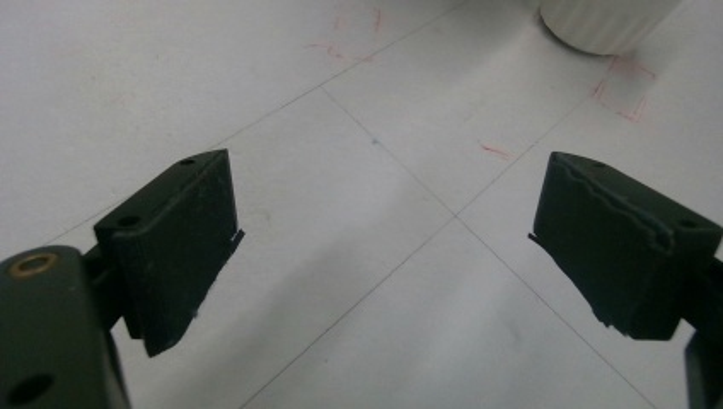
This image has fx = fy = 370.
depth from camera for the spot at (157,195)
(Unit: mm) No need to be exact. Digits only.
74
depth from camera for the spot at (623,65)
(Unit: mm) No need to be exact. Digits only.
212
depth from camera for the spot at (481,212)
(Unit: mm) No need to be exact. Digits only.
161
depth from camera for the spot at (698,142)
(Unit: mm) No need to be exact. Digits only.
190
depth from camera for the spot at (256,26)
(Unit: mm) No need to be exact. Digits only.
200
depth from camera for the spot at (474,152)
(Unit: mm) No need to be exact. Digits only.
175
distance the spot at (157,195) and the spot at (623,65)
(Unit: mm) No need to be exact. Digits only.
249
